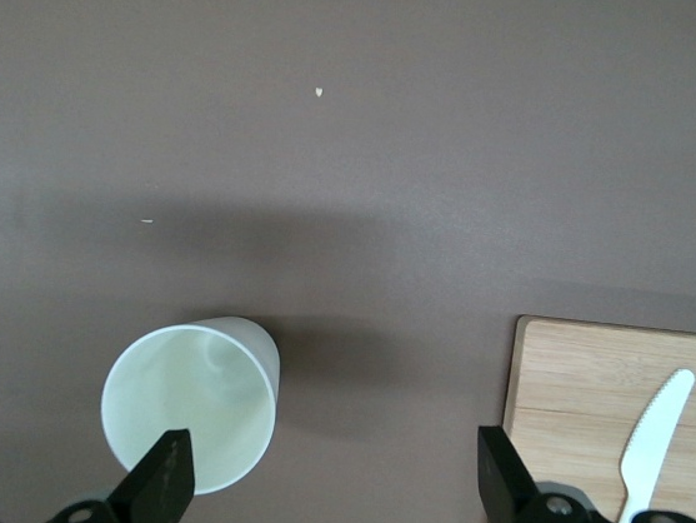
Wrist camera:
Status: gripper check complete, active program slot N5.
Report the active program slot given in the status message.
N5
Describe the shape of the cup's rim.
The cup's rim is round.
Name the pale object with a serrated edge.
A plastic knife.
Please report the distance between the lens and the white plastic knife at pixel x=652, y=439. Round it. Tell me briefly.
About 0.28 meters.
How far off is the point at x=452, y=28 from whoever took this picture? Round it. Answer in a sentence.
It's roughly 0.28 meters from the lens.
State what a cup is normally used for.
A cup is normally used for holding drinks.
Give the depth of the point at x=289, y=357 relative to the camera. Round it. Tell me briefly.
About 0.29 meters.
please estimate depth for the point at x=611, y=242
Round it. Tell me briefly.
About 0.29 meters.
